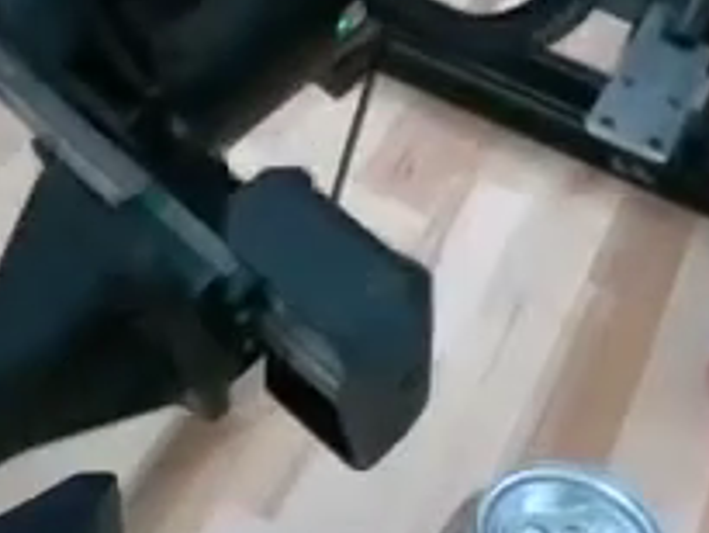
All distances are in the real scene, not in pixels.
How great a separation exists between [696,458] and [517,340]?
0.10 metres

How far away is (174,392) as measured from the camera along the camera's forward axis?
0.20m

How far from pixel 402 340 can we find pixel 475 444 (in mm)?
297

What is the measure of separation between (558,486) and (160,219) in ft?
0.53

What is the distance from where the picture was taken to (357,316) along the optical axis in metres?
0.18

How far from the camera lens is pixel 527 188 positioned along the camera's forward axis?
62.8cm

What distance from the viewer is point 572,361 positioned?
52.6 cm

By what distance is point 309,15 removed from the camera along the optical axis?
21.7 cm

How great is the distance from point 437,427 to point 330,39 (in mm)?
277

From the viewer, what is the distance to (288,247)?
7.25 inches

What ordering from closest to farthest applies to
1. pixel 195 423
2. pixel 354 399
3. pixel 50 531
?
pixel 50 531
pixel 354 399
pixel 195 423

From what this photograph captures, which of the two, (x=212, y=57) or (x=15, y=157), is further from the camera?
(x=15, y=157)

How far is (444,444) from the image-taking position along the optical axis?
0.47m

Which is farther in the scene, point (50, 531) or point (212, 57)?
point (212, 57)

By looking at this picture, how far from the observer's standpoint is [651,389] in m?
0.52

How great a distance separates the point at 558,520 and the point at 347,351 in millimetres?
138

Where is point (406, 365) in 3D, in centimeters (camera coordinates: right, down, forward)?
(0.9, 1.7, 18.7)

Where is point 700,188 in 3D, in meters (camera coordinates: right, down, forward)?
(0.198, -0.044, 0.639)

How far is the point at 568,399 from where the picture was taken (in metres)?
0.51

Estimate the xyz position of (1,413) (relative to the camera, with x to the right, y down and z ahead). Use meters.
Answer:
(-0.057, 0.024, 0.181)

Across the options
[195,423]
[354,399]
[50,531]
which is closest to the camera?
[50,531]

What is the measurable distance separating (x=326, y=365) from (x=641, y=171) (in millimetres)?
495
